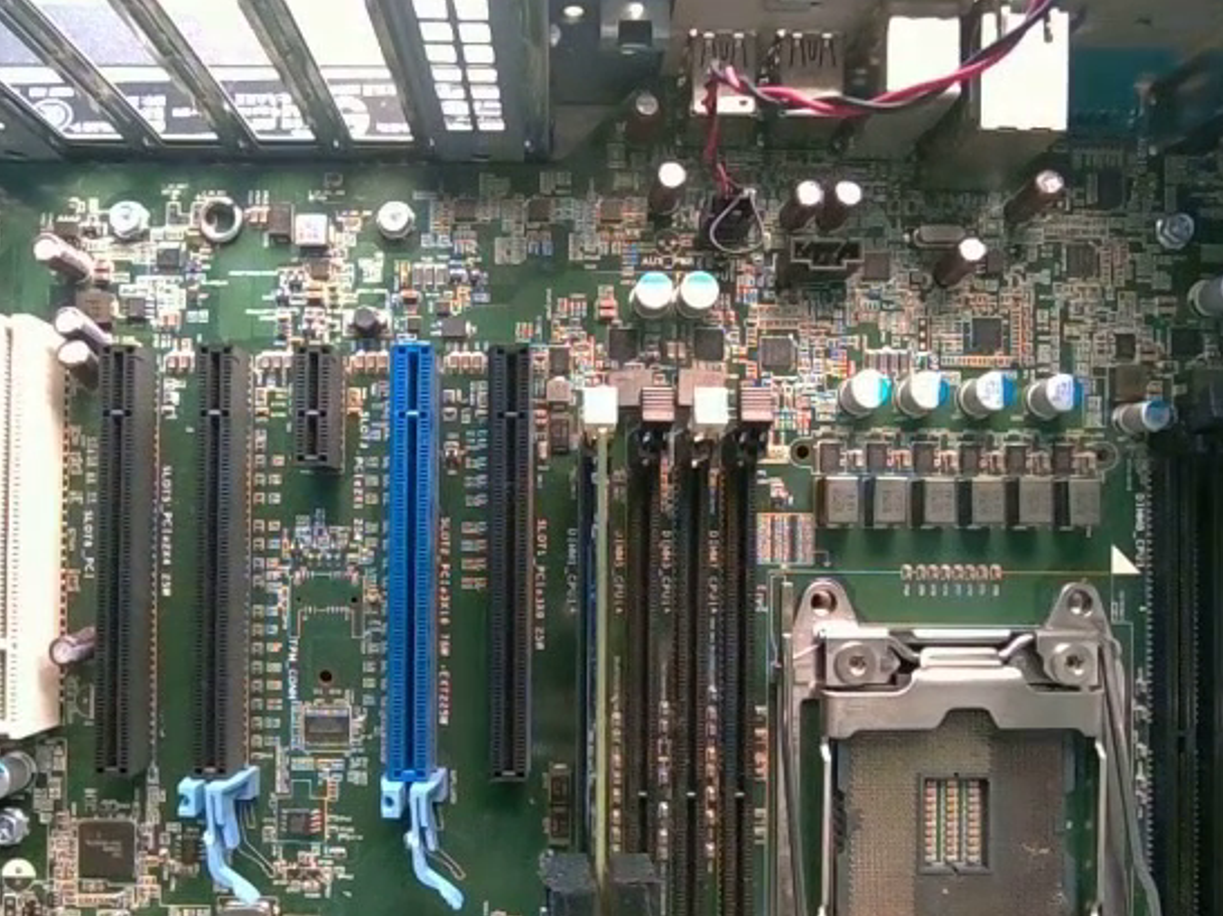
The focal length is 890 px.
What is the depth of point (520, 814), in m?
0.191
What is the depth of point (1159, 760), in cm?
19.0
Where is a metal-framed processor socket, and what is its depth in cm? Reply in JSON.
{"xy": [957, 811], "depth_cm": 19.0}
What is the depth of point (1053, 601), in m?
0.192
